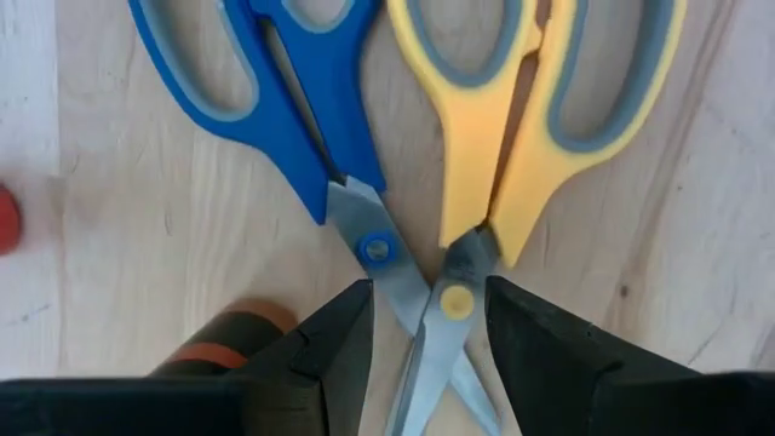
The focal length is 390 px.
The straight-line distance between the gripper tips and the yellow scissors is 23 mm.
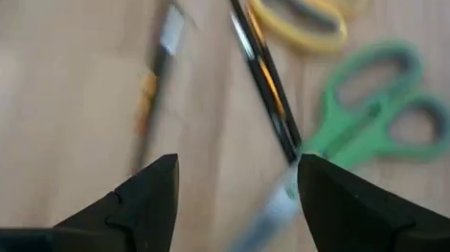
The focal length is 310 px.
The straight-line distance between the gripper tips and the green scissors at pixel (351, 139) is 101 mm.
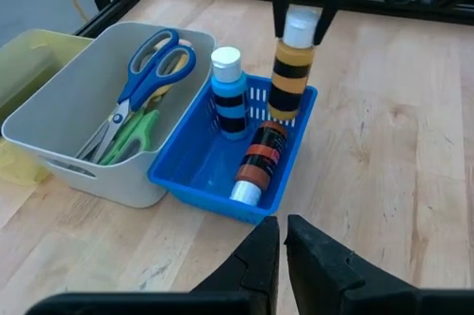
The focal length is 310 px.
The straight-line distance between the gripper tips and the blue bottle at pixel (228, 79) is 204 mm.
